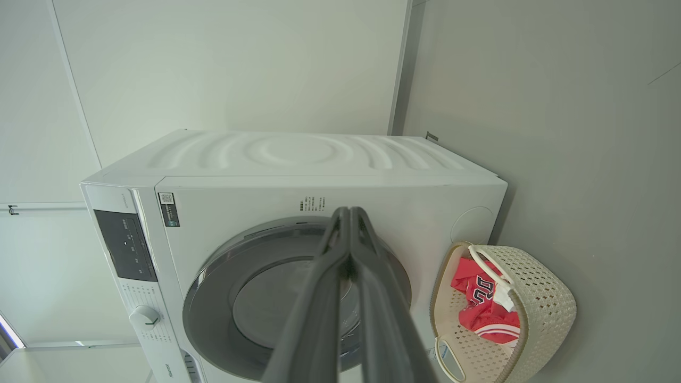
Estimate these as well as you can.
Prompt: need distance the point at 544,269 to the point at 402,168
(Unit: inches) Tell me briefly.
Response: approx 12.9 in

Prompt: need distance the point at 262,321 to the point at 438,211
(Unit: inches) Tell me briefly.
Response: approx 17.9 in

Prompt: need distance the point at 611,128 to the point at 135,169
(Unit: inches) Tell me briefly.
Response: approx 31.3 in

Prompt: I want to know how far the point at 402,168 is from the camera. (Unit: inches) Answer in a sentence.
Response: I'd estimate 22.5 in.

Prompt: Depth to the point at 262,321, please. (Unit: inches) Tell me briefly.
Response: About 23.0 in from the camera.

